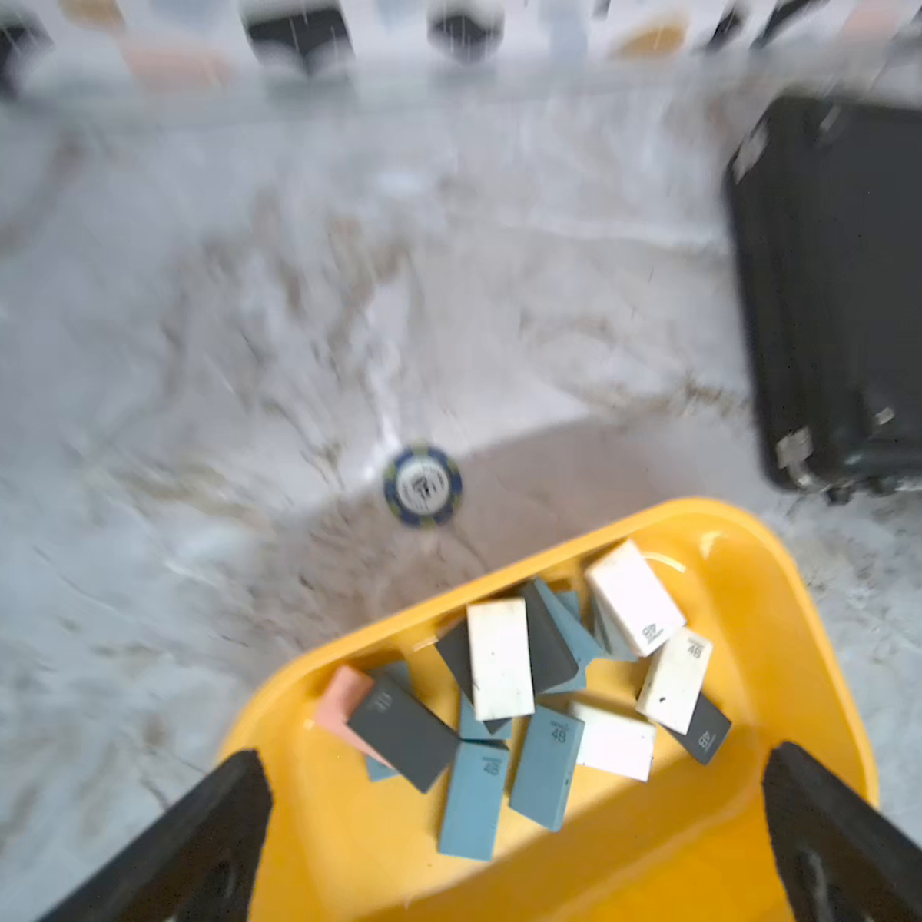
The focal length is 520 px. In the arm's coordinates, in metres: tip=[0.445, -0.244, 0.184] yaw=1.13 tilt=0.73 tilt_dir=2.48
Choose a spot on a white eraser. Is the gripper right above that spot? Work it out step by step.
White eraser: pixel (496, 619)
Going straight down, the gripper lands at: (458, 681)
Error right in the picture ≈ 0.014 m
Error up in the picture ≈ 0.024 m
Picture right, in the arm's axes = (cos(yaw), sin(yaw)) = (cos(1.13), sin(1.13)) = (0.427, 0.904)
Picture up, in the arm's axes = (-sin(yaw), cos(yaw)) = (-0.904, 0.427)
Move = error right × picture right + error up × picture up = 0.014 × (0.427, 0.904) + 0.024 × (-0.904, 0.427) = (-0.016, 0.023) m
Target = tip + move = (0.445, -0.244) + (-0.016, 0.023) = (0.429, -0.221) m
Distance to move = √((-0.016)² + 0.023²) = 0.028 m
Lined up (within 0.02 m)? 0.028 ≥ 0.02, so no
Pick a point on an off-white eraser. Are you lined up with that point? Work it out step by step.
Off-white eraser: pixel (640, 603)
Going straight down, the gripper lands at: (458, 681)
Error right in the picture ≈ 0.079 m
Error up in the picture ≈ 0.031 m
Picture right, in the arm's axes = (cos(yaw), sin(yaw)) = (cos(1.13), sin(1.13)) = (0.427, 0.904)
Picture up, in the arm's axes = (-sin(yaw), cos(yaw)) = (-0.904, 0.427)
Move = error right × picture right + error up × picture up = 0.079 × (0.427, 0.904) + 0.031 × (-0.904, 0.427) = (0.006, 0.085) m
Target = tip + move = (0.445, -0.244) + (0.006, 0.085) = (0.451, -0.159) m
Distance to move = √(0.006² + 0.085²) = 0.085 m
Lined up (within 0.02 m)? 0.085 ≥ 0.02, so no
